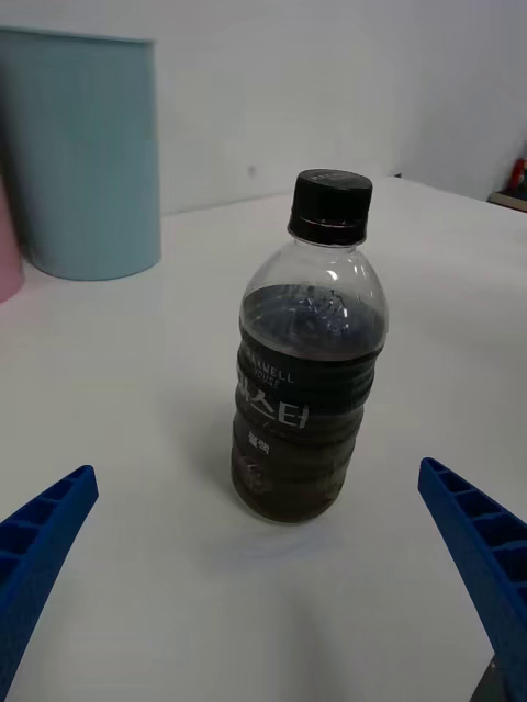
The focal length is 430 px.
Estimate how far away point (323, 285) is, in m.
0.17
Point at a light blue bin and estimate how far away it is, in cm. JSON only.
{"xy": [79, 154], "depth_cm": 39.2}
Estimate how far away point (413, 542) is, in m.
0.24
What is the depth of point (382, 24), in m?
0.74
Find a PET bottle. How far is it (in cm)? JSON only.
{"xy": [306, 363], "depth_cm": 17.8}
